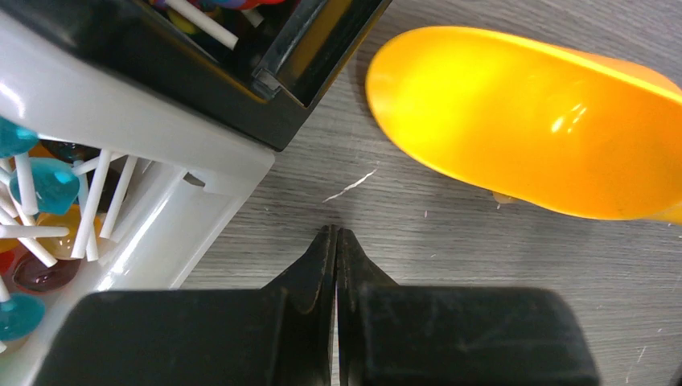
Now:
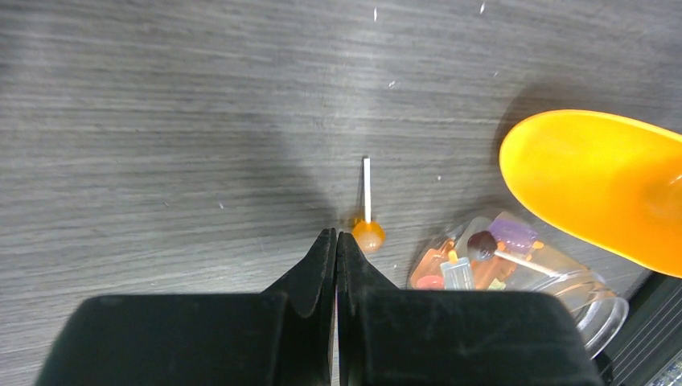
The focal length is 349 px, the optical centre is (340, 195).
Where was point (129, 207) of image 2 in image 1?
hidden
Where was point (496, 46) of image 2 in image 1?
[509, 229]
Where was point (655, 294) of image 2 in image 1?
out of view
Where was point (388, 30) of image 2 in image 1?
[433, 223]
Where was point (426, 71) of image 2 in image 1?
[458, 247]
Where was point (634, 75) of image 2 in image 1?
[616, 244]
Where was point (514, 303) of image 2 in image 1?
on the gripper
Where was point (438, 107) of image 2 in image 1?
[465, 270]
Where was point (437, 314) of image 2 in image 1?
on the gripper
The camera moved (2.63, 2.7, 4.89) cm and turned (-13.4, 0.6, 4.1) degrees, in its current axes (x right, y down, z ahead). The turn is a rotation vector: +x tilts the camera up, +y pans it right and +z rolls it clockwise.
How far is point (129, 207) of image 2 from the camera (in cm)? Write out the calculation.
In image 1: hidden, so can't triangulate
Estimated depth: about 11.7 cm
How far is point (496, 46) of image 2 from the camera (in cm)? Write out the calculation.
In image 1: (509, 229)
Lens distortion: small
With the camera's turn undone = (509, 229) rotated by (13.4, -0.6, -4.1) degrees = (505, 135)
Disparity in y = 135 - 46 = 89 px
Pixels from centre = 135 - 195 = -60 px
Depth = (focal length * move down - pixels from centre * move ahead) / disparity = (349 * 2.7 - (-60) * 4.89) / 89 = (942.3 - (-293.4)) / 89 = 1235.7 / 89 = 13.9 cm
